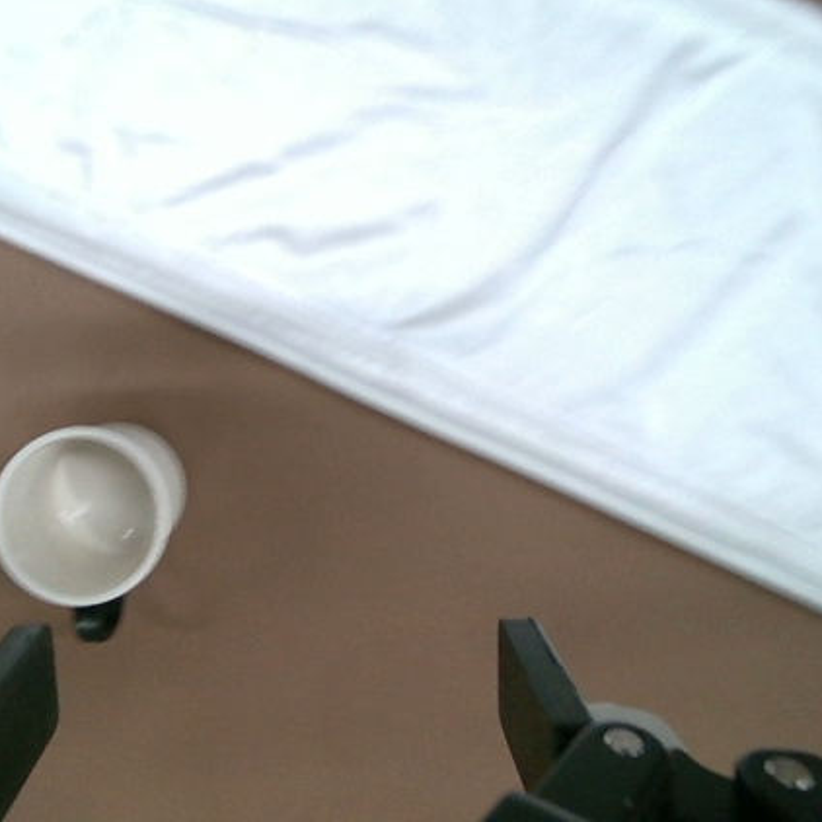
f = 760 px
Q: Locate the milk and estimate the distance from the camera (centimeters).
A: Can't see any milk.
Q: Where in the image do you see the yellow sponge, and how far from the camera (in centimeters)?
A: Not in the image.
